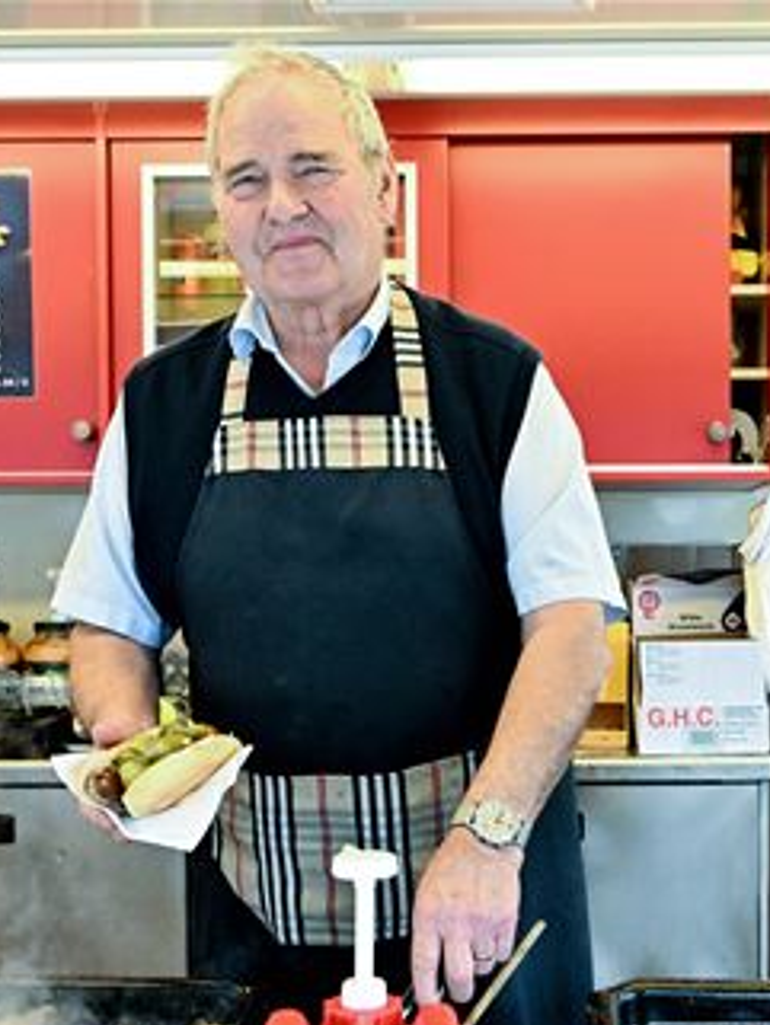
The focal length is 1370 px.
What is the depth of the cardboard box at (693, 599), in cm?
321.7
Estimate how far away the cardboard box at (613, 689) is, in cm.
313.7
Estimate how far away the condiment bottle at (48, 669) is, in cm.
331.2
